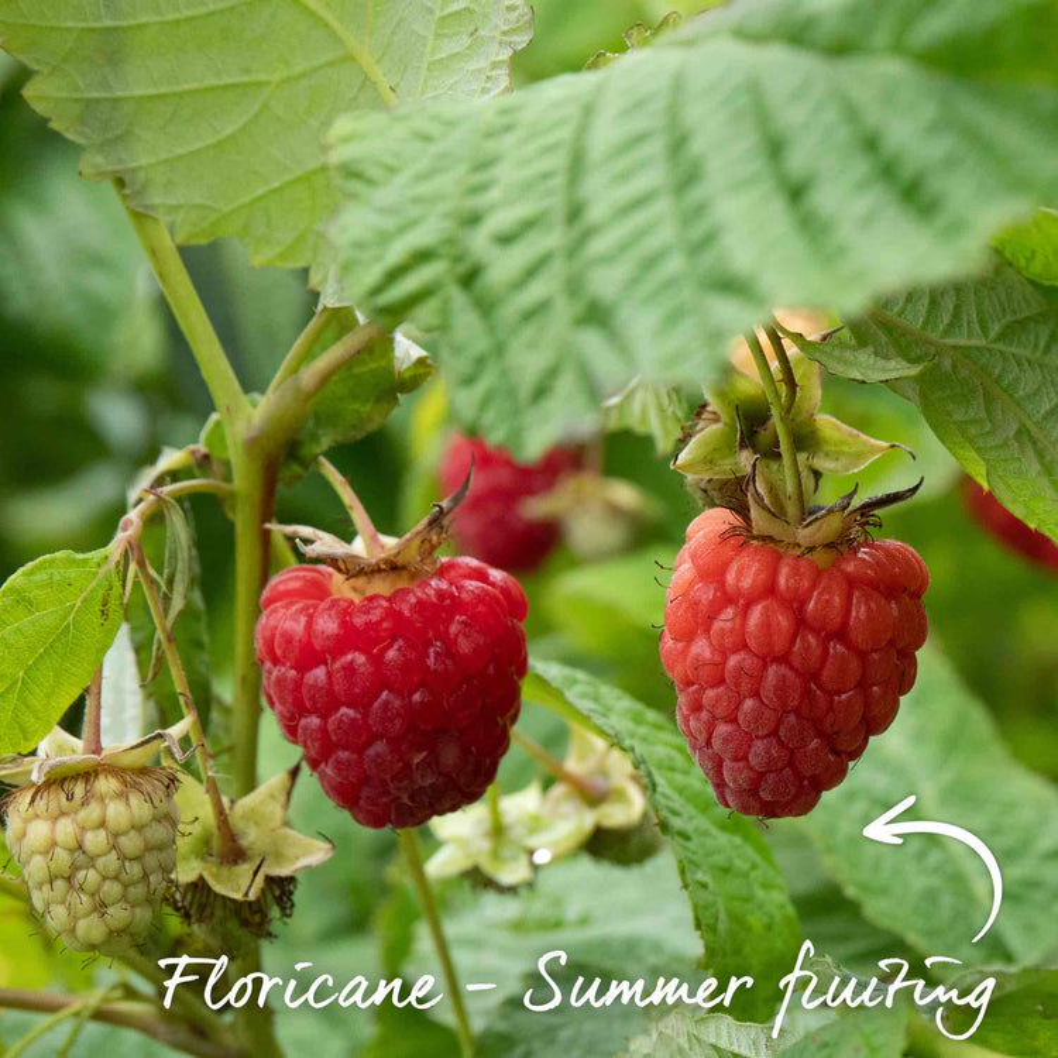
- the ripe red raspberry at pixel x=787, y=658 observed depth: 16.3 cm.
- the green leaf at pixel x=698, y=840 observed depth: 18.6 cm.
- the fruit stalk at pixel x=189, y=708 observed depth: 17.6 cm.
- point x=445, y=198 observed depth: 13.9 cm.
- point x=308, y=24 observed depth: 16.7 cm.
- point x=58, y=841 observed depth: 16.5 cm.
- point x=964, y=222 camera distance: 12.4 cm.
- the fruit stalk at pixel x=189, y=708 to point x=58, y=841 straight line: 1.6 cm.
